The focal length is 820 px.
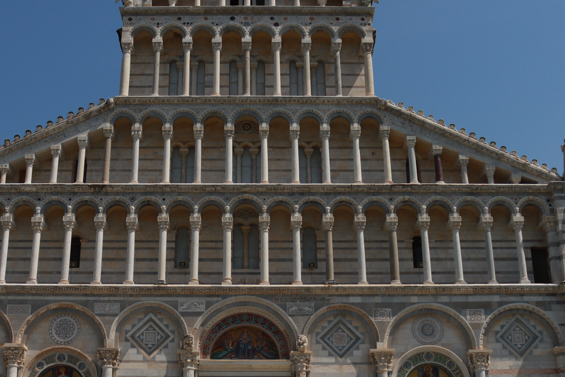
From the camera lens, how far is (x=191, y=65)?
30700mm

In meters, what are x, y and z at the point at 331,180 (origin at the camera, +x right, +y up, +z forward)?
(1.72, 0.27, 28.65)

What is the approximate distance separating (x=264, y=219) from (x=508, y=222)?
8.41 meters

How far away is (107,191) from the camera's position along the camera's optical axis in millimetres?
27101

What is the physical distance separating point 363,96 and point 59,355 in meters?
13.6

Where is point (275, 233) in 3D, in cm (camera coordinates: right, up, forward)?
(-24, -154, 2781)

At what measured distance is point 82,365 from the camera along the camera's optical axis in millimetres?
25142

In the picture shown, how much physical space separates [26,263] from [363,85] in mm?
13604

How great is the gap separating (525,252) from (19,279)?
17.0 m

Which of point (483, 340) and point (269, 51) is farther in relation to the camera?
point (269, 51)

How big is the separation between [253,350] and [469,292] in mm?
7169

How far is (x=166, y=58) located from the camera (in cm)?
3068

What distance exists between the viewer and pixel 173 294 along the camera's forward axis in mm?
25843

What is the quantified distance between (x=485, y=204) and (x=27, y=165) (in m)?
15.5

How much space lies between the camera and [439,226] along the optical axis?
2806 cm

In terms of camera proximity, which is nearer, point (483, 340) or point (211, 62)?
point (483, 340)

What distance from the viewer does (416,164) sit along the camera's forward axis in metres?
28.9

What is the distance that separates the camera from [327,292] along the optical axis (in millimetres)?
25968

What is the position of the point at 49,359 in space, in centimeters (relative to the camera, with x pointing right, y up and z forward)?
(-737, -538, 2527)

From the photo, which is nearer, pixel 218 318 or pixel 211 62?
pixel 218 318

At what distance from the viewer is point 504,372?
83.8 feet
